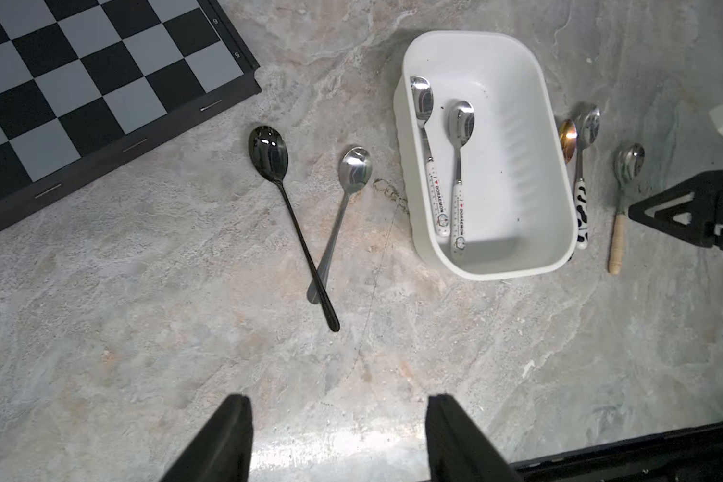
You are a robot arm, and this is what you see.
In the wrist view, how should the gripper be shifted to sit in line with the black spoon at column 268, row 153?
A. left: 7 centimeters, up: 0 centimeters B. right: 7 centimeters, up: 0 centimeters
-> A
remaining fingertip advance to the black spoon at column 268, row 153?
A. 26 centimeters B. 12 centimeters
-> A
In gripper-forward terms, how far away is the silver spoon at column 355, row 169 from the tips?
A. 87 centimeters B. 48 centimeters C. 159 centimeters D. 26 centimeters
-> D
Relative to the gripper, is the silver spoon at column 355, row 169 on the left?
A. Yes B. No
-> B
